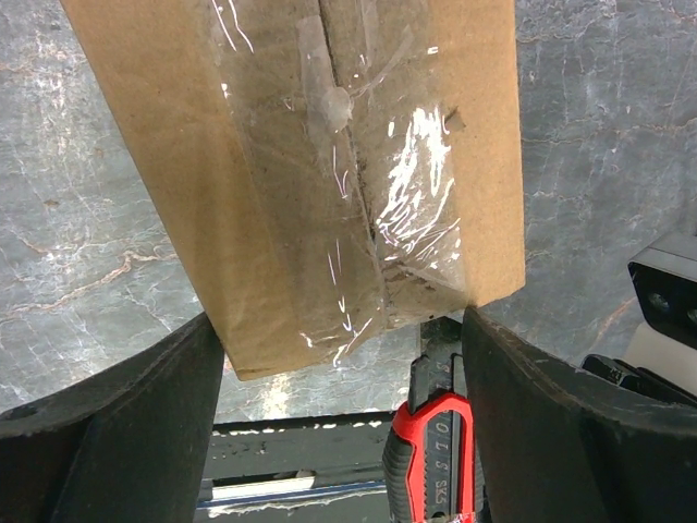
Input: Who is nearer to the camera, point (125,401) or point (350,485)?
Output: point (125,401)
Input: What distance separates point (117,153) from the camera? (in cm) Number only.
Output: 20.9
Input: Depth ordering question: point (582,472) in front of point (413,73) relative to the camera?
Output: yes
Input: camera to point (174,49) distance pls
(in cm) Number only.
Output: 9.2
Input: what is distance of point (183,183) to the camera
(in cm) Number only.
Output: 10.4
